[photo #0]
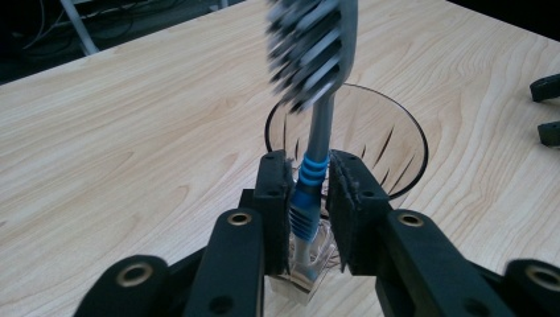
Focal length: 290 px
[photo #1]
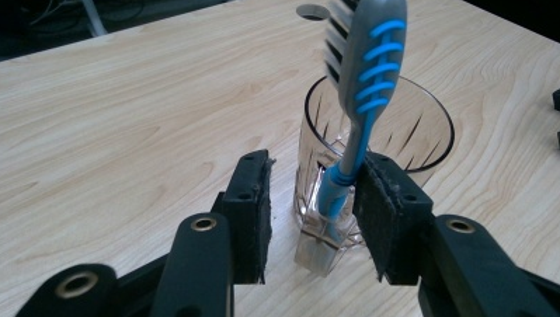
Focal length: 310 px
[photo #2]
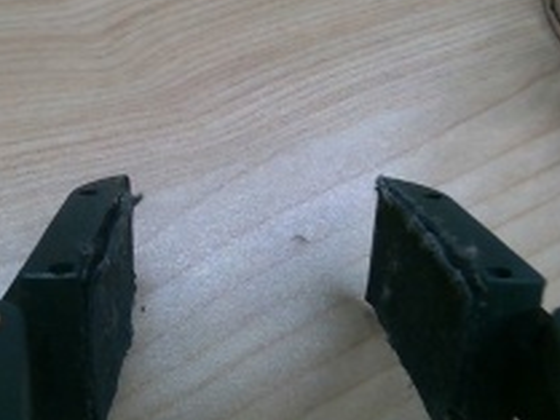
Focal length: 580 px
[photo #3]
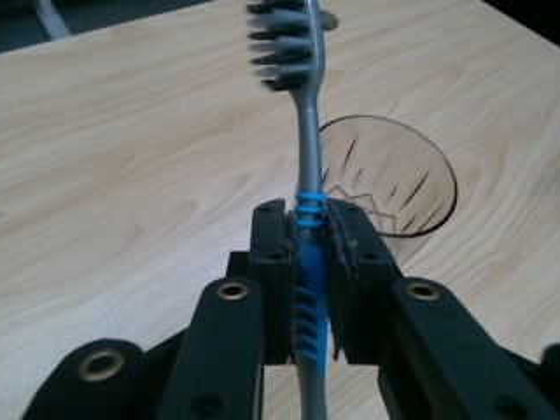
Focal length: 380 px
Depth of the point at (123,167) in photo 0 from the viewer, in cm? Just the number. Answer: 24
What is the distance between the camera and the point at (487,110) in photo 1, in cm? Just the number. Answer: 32
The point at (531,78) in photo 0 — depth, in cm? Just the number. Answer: 34
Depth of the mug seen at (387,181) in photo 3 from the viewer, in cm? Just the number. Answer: 24
